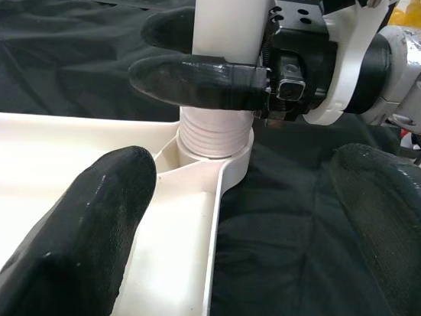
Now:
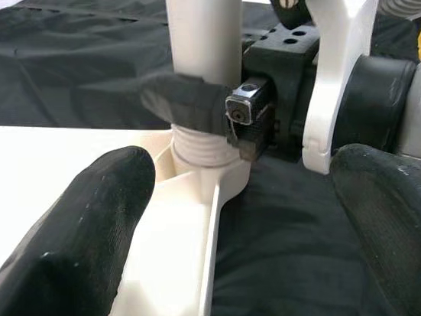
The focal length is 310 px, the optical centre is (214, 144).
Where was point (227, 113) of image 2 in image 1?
moved
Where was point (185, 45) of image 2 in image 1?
moved
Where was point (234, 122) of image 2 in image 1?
moved
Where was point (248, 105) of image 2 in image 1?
moved
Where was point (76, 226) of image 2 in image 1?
on the gripper
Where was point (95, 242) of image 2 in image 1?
on the gripper
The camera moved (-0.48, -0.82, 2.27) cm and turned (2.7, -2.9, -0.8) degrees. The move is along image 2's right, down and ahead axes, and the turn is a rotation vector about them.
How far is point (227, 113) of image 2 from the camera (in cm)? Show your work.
In image 1: it moved, so can't triangulate
Depth ~ 13.1 cm
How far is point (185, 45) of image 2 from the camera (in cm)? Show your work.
In image 1: it moved, so can't triangulate
Depth ~ 14.5 cm
